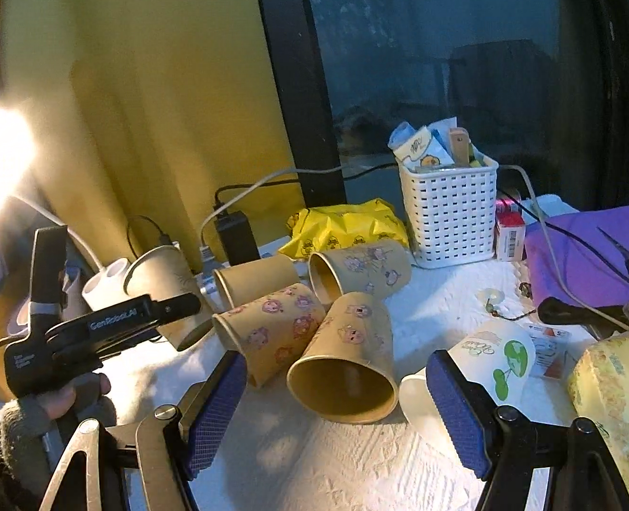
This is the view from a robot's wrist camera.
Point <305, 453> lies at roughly 17.1 cm from the camera.
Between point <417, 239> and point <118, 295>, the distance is 38.0 cm.
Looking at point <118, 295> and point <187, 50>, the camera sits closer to point <187, 50>.
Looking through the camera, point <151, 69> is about 25.8 cm away.
